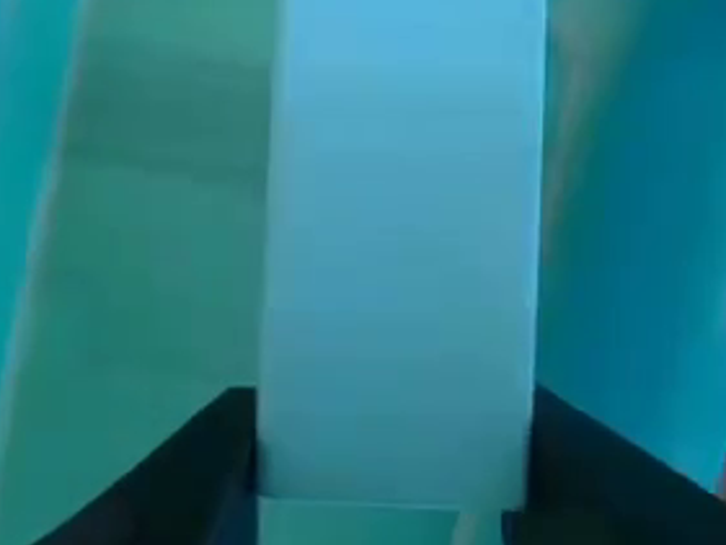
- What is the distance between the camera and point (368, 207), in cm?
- 8.9 cm, roughly.
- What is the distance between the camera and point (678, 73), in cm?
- 18.1 cm, roughly.
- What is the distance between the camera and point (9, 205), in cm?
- 16.5 cm, roughly.
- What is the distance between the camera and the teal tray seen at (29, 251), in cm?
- 17.0 cm, roughly.
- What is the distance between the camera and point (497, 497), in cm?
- 8.7 cm, roughly.
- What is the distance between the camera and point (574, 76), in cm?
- 19.5 cm, roughly.
